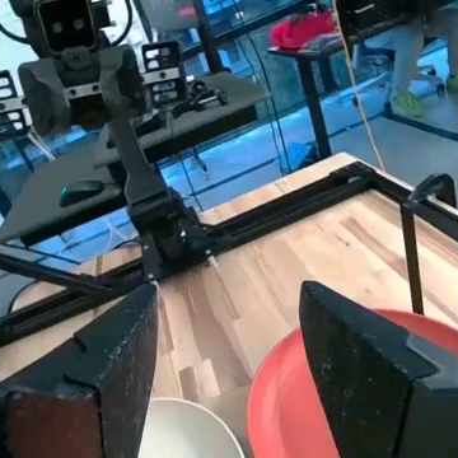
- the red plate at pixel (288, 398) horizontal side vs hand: right
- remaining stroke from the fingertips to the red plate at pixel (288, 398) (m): 0.193
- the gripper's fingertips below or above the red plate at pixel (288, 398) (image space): above
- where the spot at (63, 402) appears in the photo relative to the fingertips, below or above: below
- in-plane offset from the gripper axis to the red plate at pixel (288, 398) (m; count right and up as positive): 0.074, -0.211
